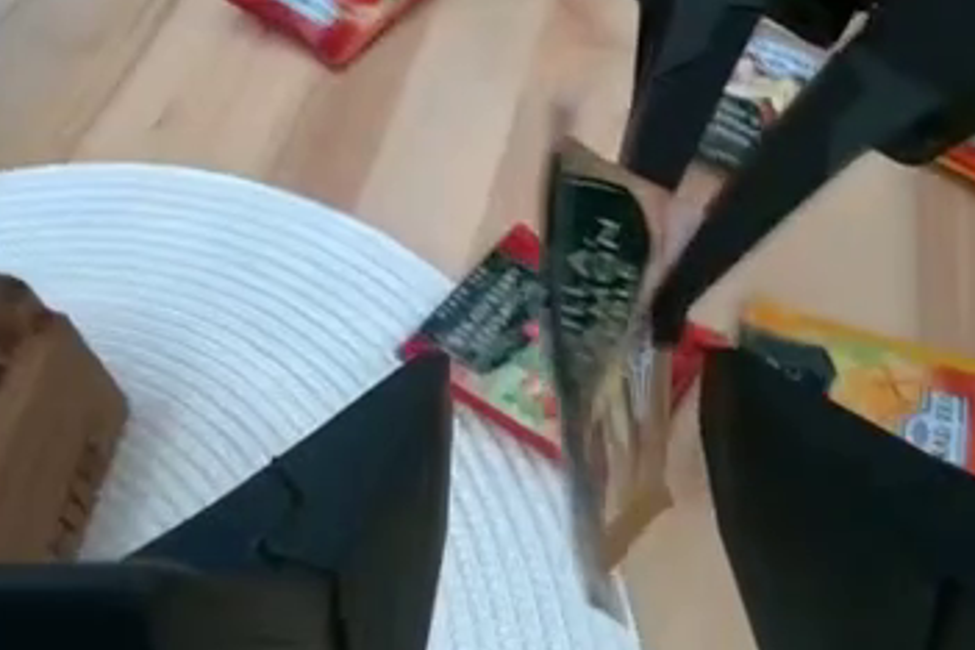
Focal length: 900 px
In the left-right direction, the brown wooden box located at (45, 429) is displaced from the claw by 5 inches to the left.
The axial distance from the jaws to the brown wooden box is 4 inches.
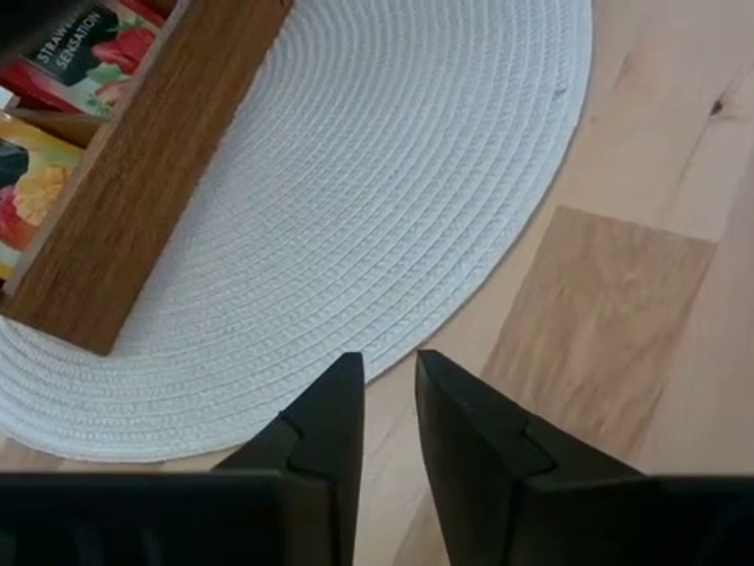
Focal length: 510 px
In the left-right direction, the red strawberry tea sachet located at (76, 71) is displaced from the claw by 5 inches to the left.
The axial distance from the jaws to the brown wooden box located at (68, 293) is 3 inches.
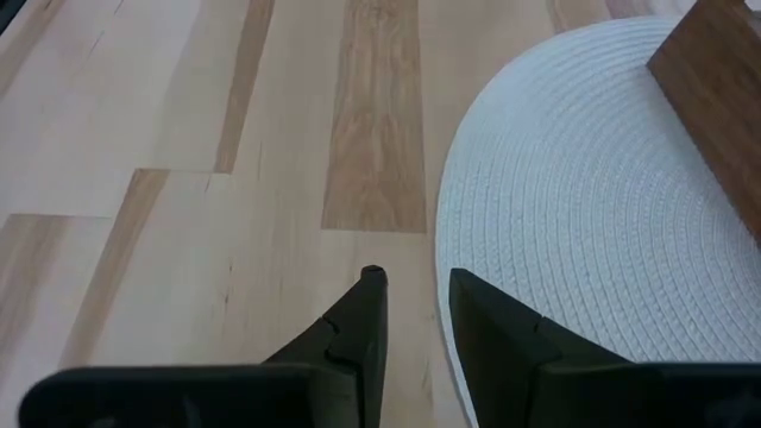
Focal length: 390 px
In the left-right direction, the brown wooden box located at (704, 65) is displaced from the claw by 6 inches to the right.
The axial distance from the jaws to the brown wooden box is 4 inches.
